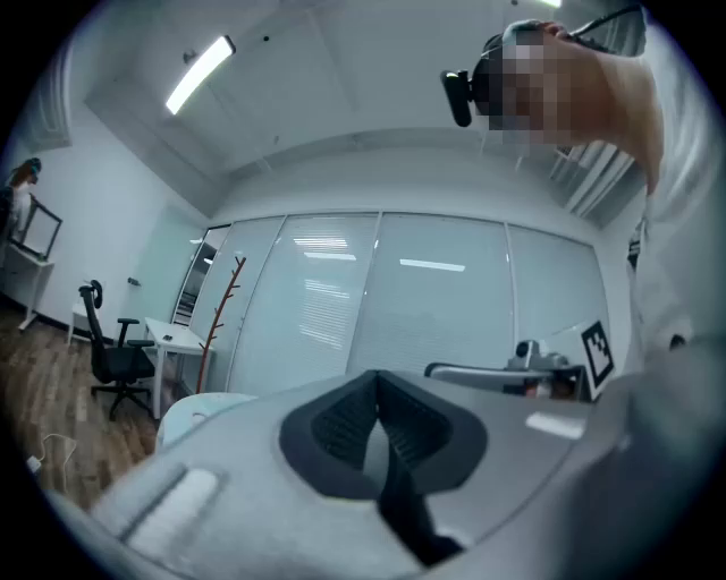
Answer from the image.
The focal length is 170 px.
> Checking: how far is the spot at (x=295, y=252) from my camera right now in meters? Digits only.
1.54
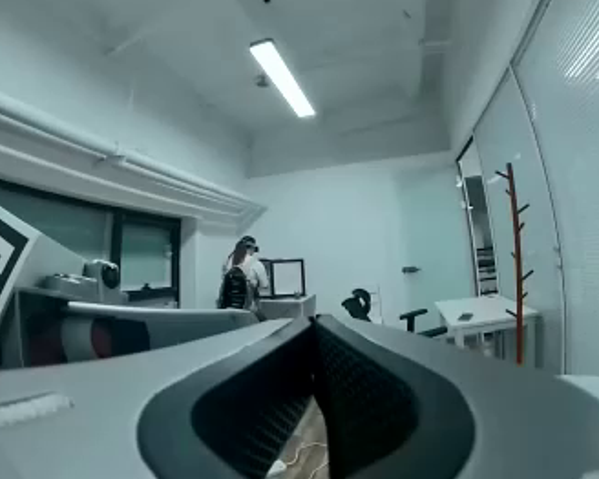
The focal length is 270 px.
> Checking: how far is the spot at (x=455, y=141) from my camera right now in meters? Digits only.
2.70
